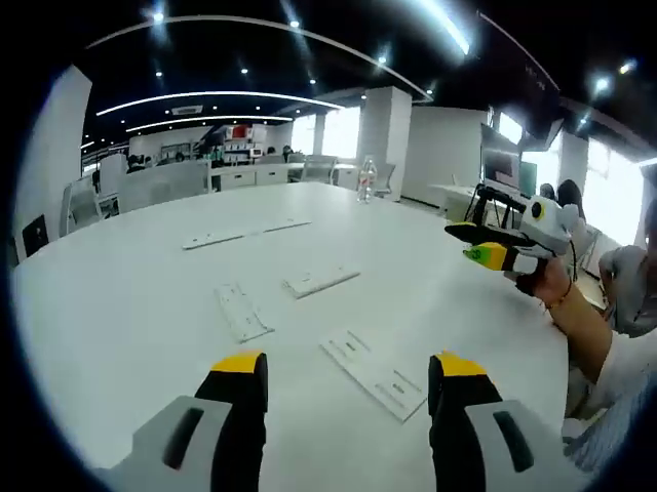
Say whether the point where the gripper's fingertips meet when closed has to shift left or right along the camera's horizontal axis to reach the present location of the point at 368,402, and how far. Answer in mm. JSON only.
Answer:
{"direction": "right", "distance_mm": 22}

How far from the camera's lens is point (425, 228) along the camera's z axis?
58.0cm

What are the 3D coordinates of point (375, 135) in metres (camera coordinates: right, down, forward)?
(0.634, -2.370, 3.881)

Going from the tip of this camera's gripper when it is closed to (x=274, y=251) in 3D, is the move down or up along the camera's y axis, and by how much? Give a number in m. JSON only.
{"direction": "up", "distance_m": 0.054}

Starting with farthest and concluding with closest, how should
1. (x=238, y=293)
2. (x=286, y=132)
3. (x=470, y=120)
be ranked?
(x=286, y=132) > (x=470, y=120) > (x=238, y=293)

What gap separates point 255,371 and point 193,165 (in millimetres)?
1145

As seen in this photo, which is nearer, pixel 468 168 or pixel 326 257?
pixel 326 257

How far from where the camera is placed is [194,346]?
0.532 ft

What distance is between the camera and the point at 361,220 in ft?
1.875

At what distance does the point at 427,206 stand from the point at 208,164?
14.061 ft

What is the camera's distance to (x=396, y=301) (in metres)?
0.268

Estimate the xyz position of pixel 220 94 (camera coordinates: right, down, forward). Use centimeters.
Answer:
(-289.4, -373.4, 344.9)

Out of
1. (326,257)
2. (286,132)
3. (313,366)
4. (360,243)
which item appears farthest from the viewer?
(286,132)

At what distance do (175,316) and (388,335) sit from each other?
0.804 feet

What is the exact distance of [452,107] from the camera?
3646 mm

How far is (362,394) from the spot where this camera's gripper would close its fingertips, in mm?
70

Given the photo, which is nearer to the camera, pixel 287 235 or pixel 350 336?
pixel 350 336

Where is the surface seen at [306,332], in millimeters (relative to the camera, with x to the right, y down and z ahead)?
(-38, 80, 209)

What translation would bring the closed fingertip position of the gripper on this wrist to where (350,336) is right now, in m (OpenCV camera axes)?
(0.010, 0.033, 0.084)

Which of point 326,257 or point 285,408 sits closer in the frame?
point 285,408

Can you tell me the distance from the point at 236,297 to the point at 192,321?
0.066 metres

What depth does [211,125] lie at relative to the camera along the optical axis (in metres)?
4.998

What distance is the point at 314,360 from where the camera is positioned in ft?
0.583

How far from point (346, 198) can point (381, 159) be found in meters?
3.554

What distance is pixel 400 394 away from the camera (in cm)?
14.9

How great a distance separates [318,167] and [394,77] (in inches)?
105.16

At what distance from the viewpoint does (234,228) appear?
1.479ft
